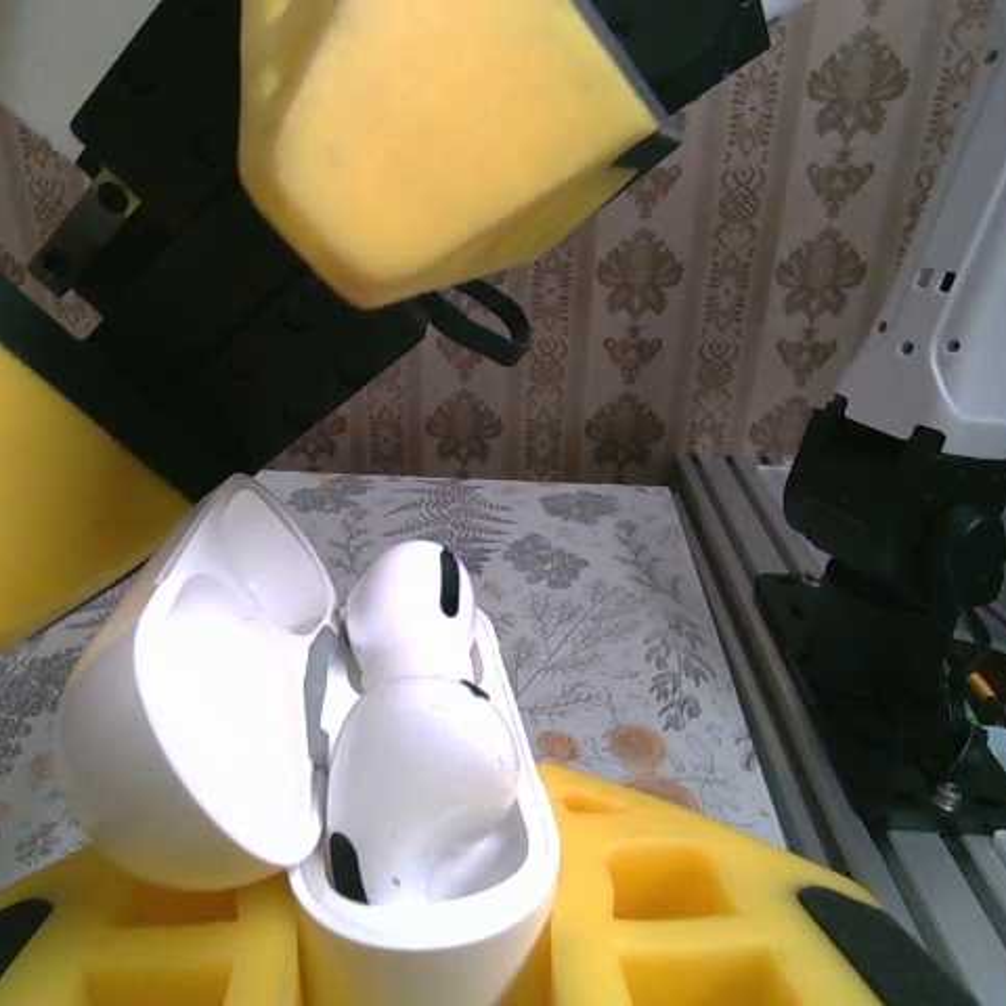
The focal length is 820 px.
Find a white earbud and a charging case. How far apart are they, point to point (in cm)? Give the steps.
White earbud: pixel (411, 606), depth ≈ 8.9 cm
Charging case: pixel (206, 703), depth ≈ 5.9 cm
Offset across the image ≈ 1.5 cm
Depth offset = 8.9 - 5.9 = 3.0 cm
Total distance = √(offset across the image² + depth offset²) = √(1.5² + 3.0²) = 3.4 cm
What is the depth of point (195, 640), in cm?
6.3
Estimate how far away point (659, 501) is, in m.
0.639
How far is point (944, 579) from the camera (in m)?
0.354
